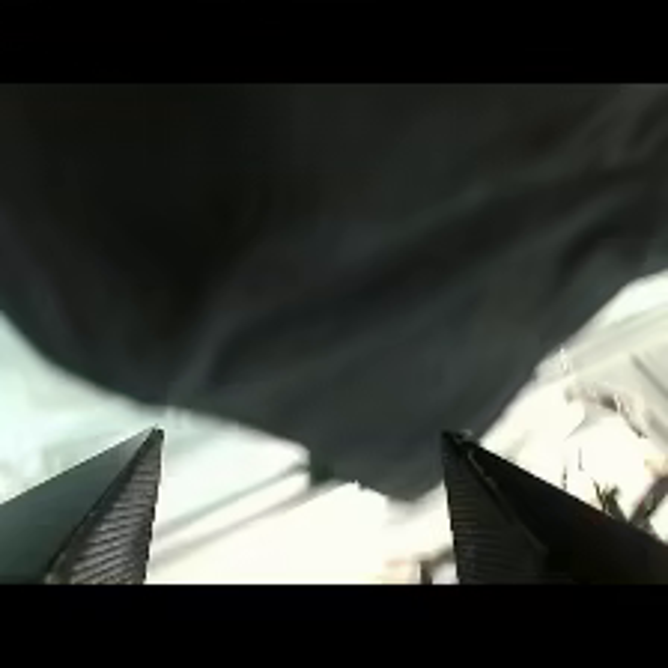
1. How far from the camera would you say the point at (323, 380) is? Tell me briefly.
Somewhere near 9.6 inches.
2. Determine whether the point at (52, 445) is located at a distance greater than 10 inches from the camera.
No.
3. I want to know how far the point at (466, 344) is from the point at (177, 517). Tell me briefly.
Around 5.2 inches, point to point.
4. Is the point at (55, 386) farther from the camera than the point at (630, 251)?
No.
